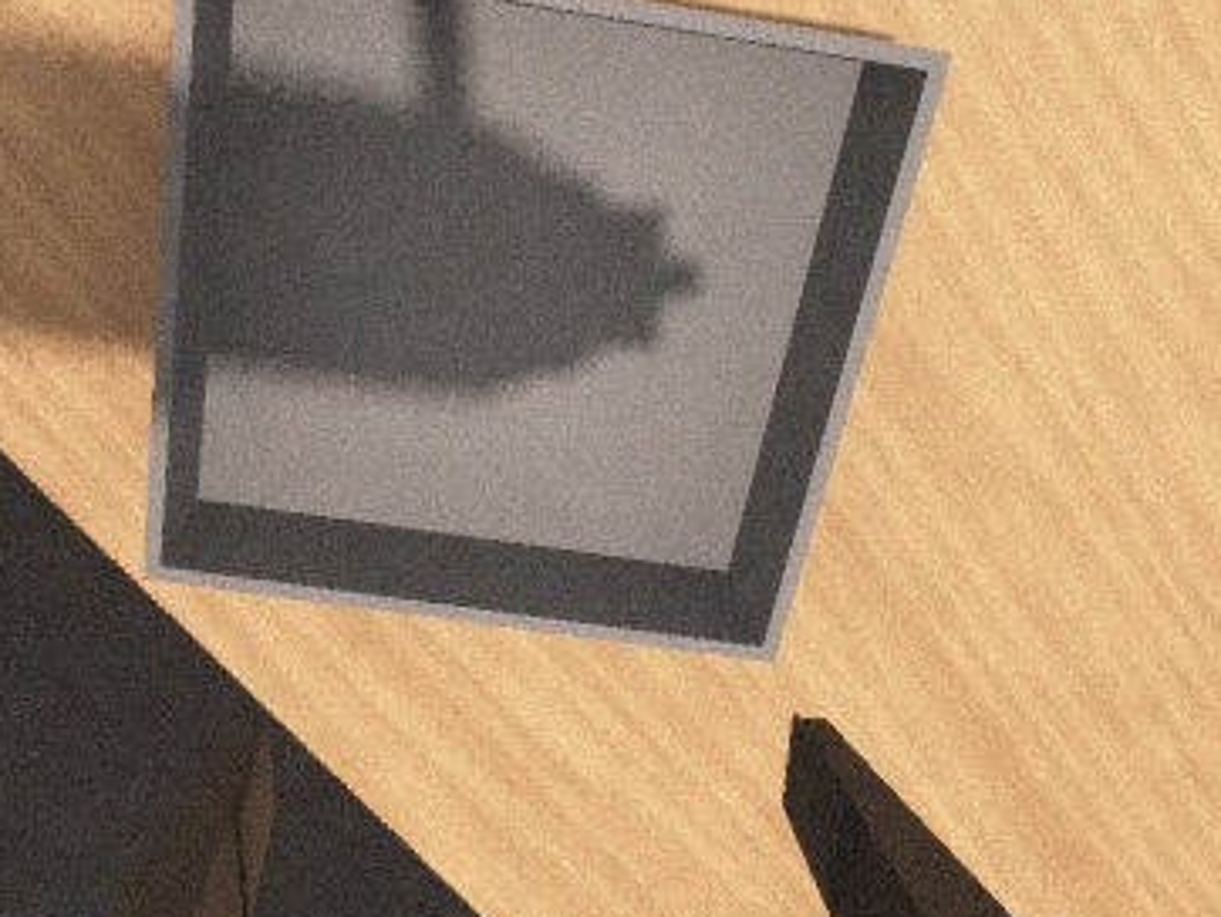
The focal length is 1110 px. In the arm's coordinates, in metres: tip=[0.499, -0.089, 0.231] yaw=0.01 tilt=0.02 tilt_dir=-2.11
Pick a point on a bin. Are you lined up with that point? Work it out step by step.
Bin: pixel (510, 291)
Spot straight below the gripper: (489, 290)
Gap right in the image ~ 0.008 m
Gap up in the image ~ 0.000 m
Image right, in the arm's axes = (cos(yaw), sin(yaw)) = (cos(0.01), sin(0.01)) = (1.000, 0.010)
Image up, in the arm's axes = (-sin(yaw), cos(yaw)) = (-0.010, 1.000)
Move = gap right * image right + gap up * image up = 0.008 * (1.000, 0.010) + 0.000 * (-0.010, 1.000) = (0.008, 0.000) m
Target = tip + move = (0.499, -0.089) + (0.008, 0.000) = (0.507, -0.089) m
Distance to move = sqrt(0.008**2 + 0.000**2) = 0.008 m
Lined up (within 0.02 m)? 0.008 < 0.02, so yes
